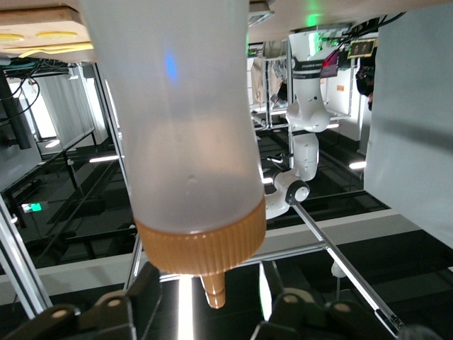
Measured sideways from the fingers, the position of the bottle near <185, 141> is 4mm left.
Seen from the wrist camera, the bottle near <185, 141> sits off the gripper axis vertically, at 78mm up.
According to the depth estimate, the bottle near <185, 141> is 93mm from the camera.
